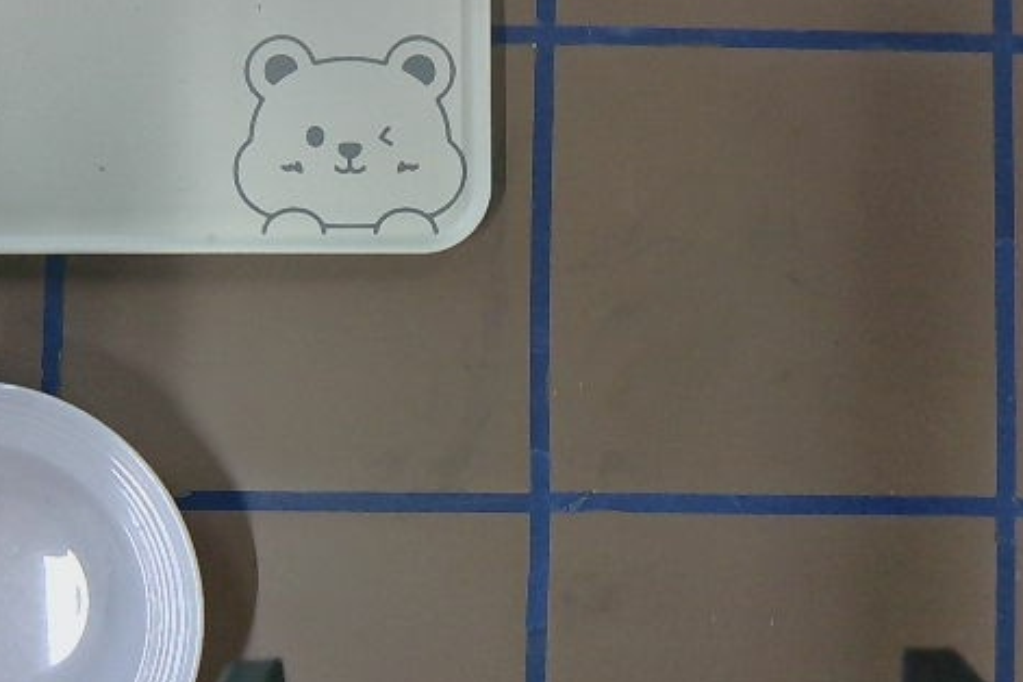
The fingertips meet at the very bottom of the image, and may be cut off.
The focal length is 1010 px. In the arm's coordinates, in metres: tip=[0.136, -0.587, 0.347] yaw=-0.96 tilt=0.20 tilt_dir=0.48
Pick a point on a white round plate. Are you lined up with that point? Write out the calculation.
White round plate: pixel (9, 600)
Where the gripper would land: (522, 488)
Offset right in the image ≈ -0.256 m
Offset up in the image ≈ -0.049 m
Image right, in the arm's axes = (cos(yaw), sin(yaw)) = (cos(-0.96), sin(-0.96)) = (0.574, -0.819)
Image up, in the arm's axes = (-sin(yaw), cos(yaw)) = (0.819, 0.574)
Move = offset right × image right + offset up × image up = -0.256 × (0.574, -0.819) + (-0.049) × (0.819, 0.574) = (-0.187, 0.182) m
Target = tip + move = (0.136, -0.587) + (-0.187, 0.182) = (-0.051, -0.405) m
Distance to move = √((-0.187)² + 0.182²) = 0.261 m
Lined up (within 0.02 m)? 0.261 ≥ 0.02, so no
